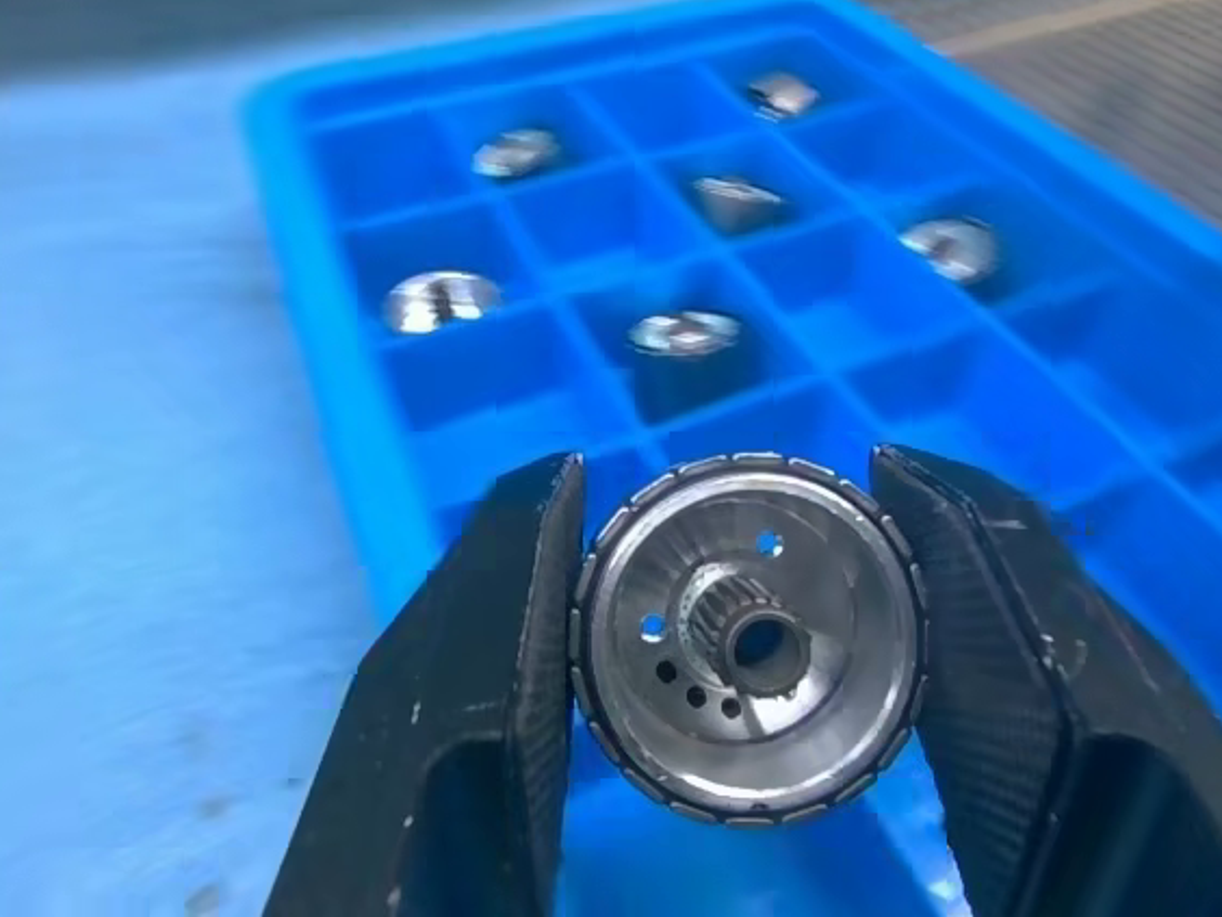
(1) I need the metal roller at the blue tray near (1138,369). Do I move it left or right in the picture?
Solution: Right
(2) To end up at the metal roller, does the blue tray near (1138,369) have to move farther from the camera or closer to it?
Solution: Closer
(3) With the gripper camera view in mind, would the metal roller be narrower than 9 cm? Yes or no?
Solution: Yes
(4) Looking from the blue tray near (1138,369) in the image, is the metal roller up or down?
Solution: Down
